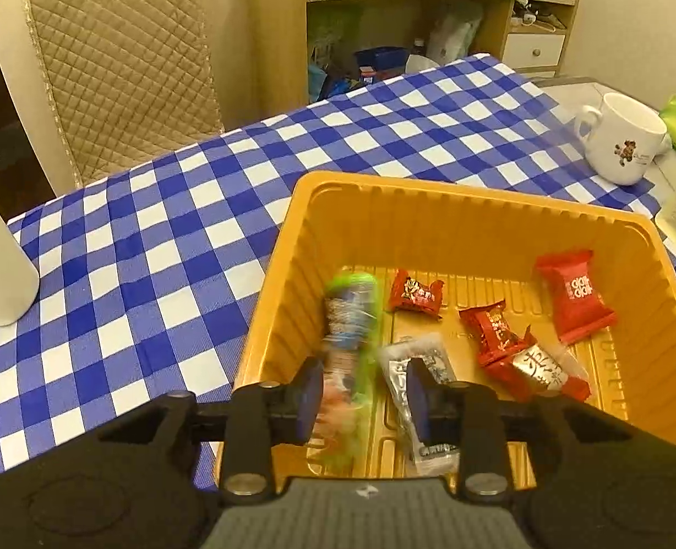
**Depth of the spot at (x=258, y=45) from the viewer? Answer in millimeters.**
1023mm

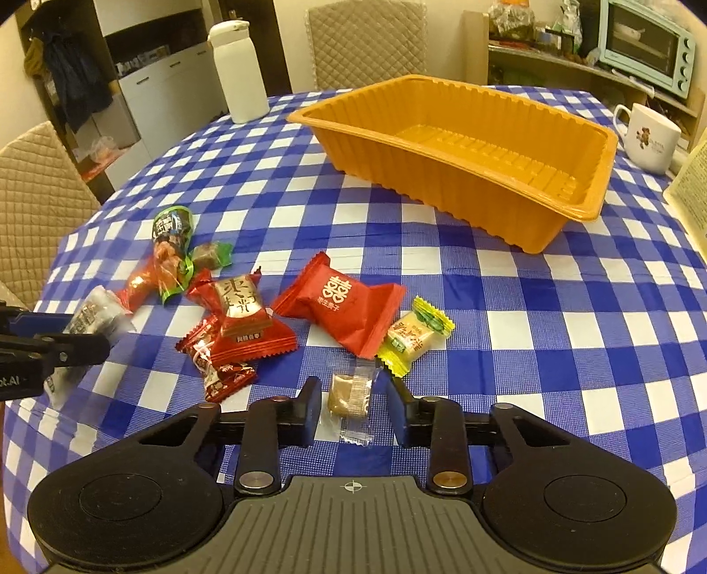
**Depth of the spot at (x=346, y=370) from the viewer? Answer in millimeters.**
184mm

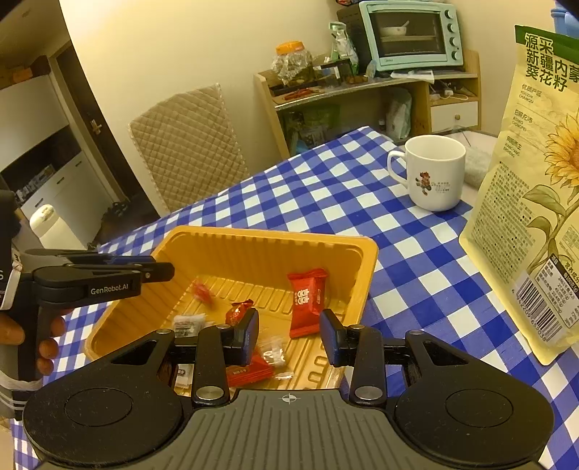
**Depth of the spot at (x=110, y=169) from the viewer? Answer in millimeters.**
2584mm

